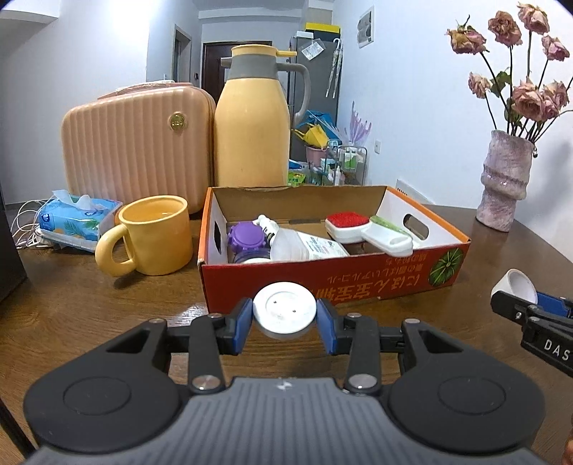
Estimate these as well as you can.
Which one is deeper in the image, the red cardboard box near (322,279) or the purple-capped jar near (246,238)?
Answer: the purple-capped jar
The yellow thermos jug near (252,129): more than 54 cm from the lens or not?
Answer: no
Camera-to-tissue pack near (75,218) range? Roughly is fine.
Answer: 32 cm
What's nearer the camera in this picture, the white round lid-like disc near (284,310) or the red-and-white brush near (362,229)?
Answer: the white round lid-like disc
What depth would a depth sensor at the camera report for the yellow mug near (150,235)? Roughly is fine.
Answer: 29 cm
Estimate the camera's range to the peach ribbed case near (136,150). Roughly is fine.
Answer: 39 cm
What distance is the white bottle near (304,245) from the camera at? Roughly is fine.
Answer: 29 cm
